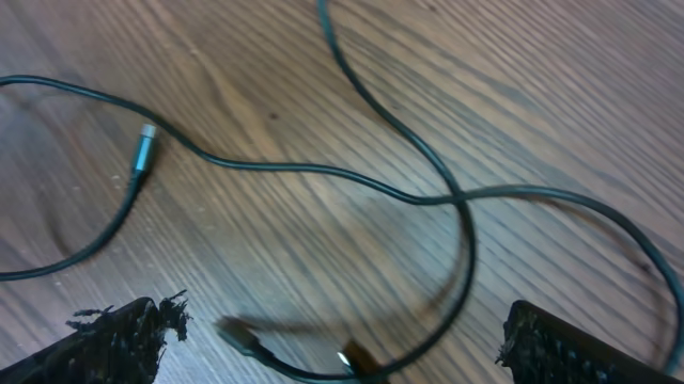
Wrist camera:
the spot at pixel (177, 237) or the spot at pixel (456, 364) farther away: The spot at pixel (177, 237).
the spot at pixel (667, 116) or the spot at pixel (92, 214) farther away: The spot at pixel (92, 214).
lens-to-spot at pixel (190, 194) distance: 21.0 cm.
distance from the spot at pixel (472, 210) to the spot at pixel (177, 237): 17.2 cm.
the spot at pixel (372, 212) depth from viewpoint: 19.7 cm.
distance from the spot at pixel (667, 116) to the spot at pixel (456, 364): 17.6 cm.
